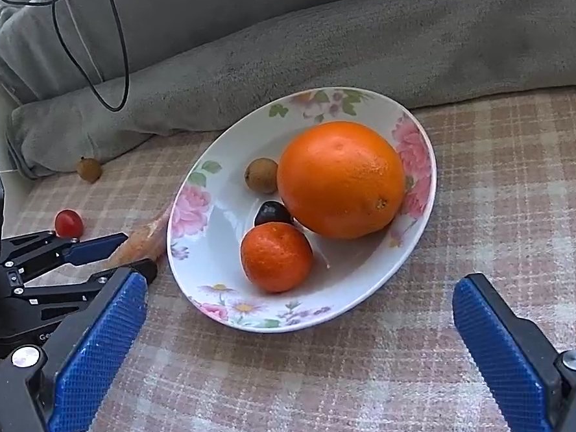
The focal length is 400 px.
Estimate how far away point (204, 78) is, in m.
0.327
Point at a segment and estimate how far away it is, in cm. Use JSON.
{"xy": [149, 239], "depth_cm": 28.1}
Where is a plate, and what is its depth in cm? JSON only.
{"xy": [230, 313], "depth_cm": 20.4}
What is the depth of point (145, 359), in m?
0.239
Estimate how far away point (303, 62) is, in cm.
30.0
